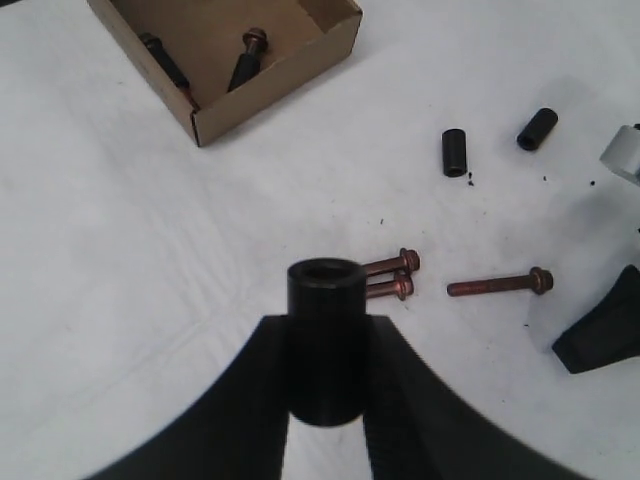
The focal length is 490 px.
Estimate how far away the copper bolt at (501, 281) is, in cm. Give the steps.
Actual span ~ 6.9 cm
Edge pixels: (454, 283), (553, 280)
Span in the image = sqrt((553 - 454)**2 + (283 - 280)**2) = 99 px
Depth = focal length * actual span / span in the image = 490 * 6.9 / 99 = 34.2 cm
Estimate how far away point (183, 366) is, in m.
0.31
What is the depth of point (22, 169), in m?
0.33
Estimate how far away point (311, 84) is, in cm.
38.3
